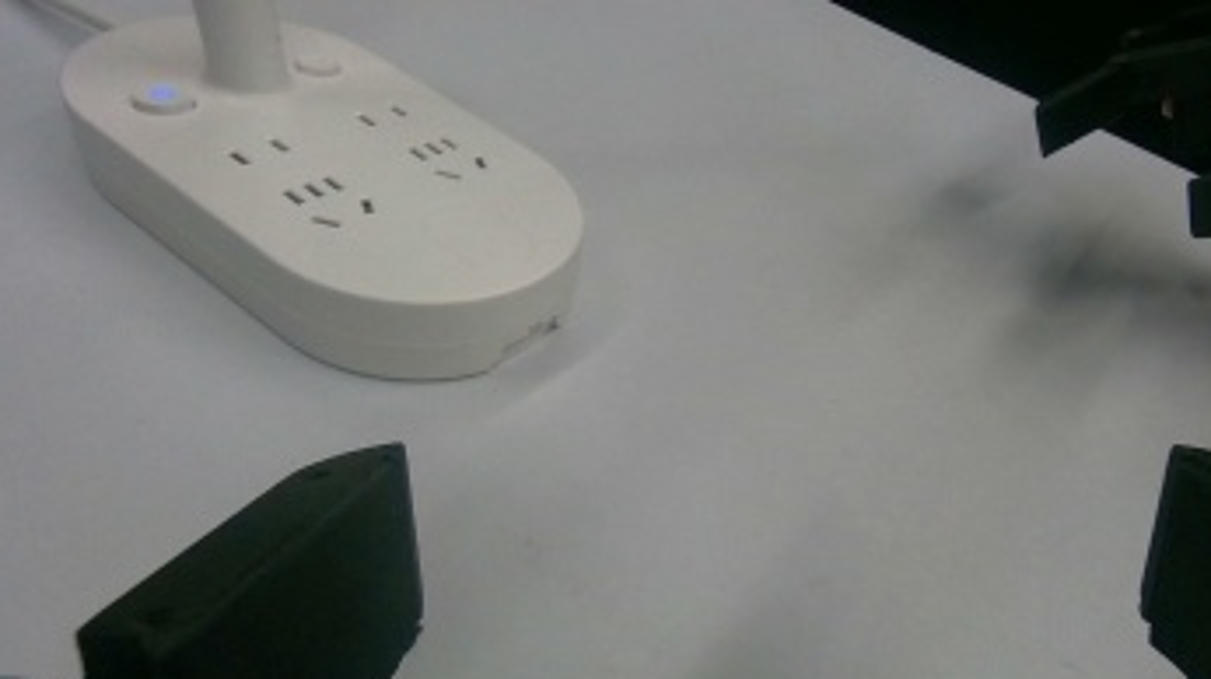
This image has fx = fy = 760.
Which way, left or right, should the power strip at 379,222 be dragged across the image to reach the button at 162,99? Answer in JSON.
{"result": "left"}
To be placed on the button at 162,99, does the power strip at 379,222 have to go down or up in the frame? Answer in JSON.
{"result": "up"}
